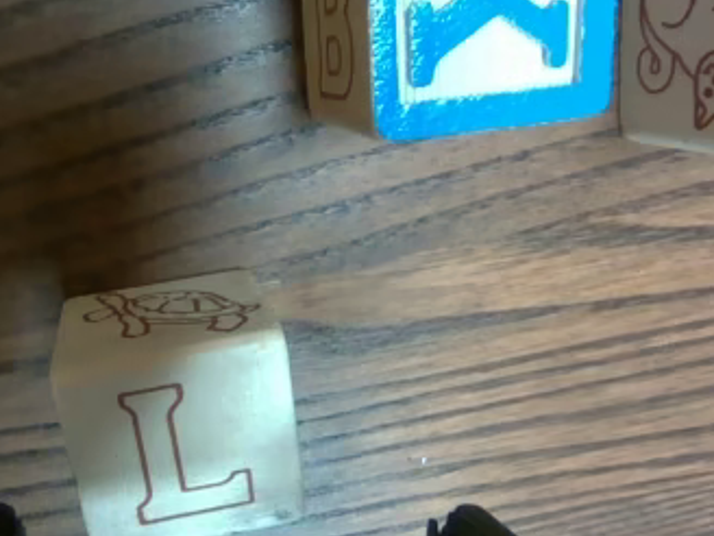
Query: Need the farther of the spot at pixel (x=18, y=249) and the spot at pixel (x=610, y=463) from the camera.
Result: the spot at pixel (x=610, y=463)
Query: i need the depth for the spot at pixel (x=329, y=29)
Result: roughly 9.4 centimetres
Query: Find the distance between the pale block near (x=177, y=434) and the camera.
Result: roughly 8.8 centimetres
